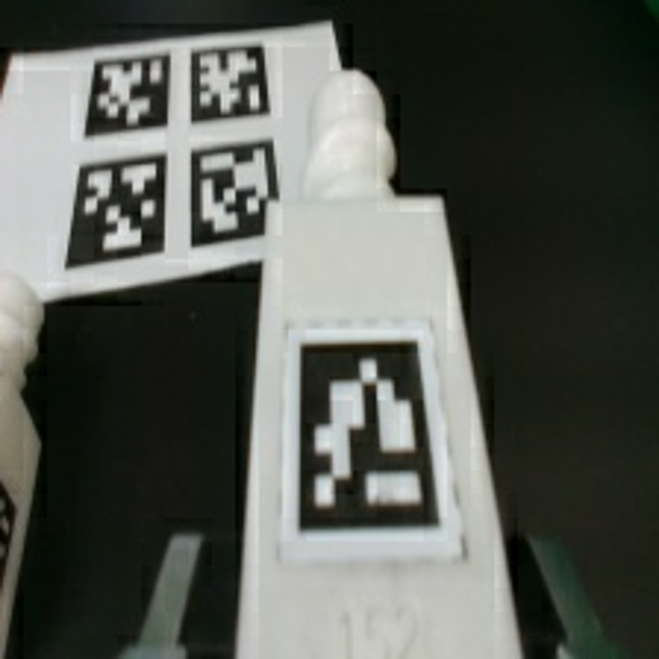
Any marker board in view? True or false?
True.
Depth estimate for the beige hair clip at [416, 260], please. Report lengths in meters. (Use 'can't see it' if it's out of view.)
can't see it
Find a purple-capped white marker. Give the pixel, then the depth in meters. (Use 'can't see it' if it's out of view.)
can't see it
